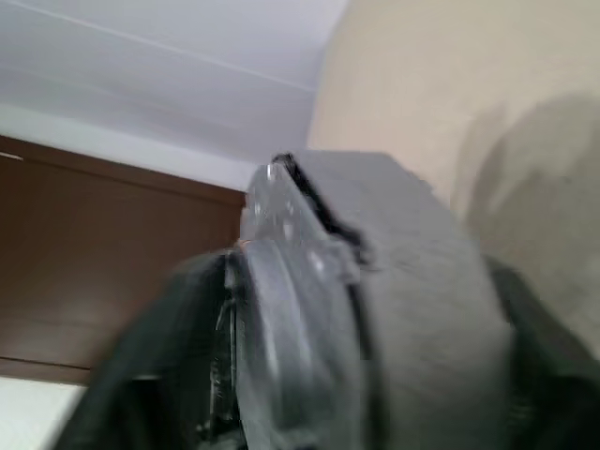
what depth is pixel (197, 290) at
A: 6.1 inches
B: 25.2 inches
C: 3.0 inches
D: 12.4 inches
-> C: 3.0 inches
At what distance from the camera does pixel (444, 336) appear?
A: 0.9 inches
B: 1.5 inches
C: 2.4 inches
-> C: 2.4 inches
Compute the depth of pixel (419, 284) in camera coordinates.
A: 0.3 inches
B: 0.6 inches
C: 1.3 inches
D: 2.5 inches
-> D: 2.5 inches
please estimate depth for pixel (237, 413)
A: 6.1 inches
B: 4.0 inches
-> B: 4.0 inches
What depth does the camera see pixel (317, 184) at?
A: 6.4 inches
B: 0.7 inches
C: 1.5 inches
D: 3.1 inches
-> D: 3.1 inches
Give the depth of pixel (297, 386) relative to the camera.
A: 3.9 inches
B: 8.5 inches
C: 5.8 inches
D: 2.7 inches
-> D: 2.7 inches
